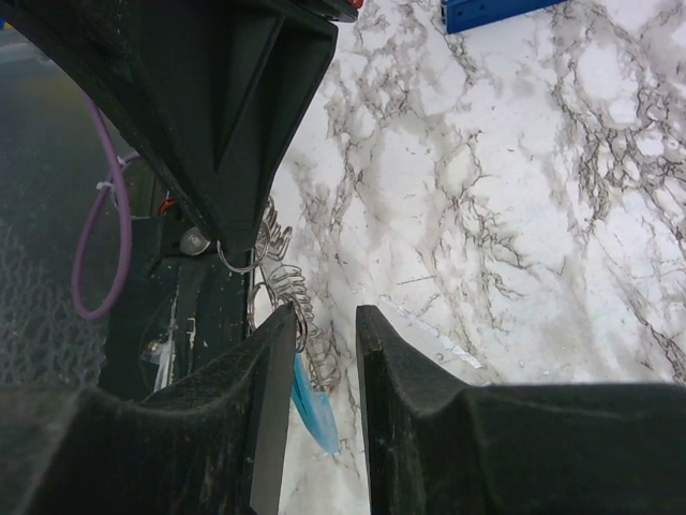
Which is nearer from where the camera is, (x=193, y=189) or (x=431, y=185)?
(x=193, y=189)

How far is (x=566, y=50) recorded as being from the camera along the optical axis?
0.433 metres

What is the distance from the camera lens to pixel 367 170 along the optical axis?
0.404 meters

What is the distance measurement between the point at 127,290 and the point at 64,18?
34.2 centimetres

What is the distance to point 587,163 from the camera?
1.211 feet

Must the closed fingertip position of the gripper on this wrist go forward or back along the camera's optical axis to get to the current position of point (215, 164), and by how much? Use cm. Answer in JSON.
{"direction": "back", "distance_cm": 2.5}

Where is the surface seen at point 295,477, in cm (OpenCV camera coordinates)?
(-3.5, 15.3, 29.3)

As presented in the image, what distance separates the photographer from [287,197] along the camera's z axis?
15.90 inches

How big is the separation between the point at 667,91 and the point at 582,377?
0.956ft

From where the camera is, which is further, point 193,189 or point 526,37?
point 526,37

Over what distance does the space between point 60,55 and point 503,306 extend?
306 millimetres

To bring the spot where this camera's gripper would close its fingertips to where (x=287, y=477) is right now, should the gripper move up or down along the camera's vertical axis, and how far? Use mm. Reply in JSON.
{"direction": "down", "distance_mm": 135}

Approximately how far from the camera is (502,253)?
344 mm

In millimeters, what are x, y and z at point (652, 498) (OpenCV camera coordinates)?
(21, 17, 29)

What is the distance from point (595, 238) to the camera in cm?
33.7

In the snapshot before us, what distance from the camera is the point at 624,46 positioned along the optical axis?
42.3 centimetres

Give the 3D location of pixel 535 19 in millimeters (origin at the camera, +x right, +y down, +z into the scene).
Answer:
(210, -264, 461)

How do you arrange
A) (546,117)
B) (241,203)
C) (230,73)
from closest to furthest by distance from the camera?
1. (230,73)
2. (241,203)
3. (546,117)

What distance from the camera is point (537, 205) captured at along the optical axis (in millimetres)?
359

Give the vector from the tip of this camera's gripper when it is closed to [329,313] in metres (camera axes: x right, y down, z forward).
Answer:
(-0.006, 0.026, 0.195)

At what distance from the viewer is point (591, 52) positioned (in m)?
0.427

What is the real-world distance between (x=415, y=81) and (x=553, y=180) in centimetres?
18.1

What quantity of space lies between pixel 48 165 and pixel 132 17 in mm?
494

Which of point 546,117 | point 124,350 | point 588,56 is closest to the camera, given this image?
point 124,350

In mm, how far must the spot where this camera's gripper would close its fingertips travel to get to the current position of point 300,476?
198

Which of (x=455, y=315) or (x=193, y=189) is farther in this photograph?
(x=455, y=315)

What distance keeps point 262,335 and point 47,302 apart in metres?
0.382
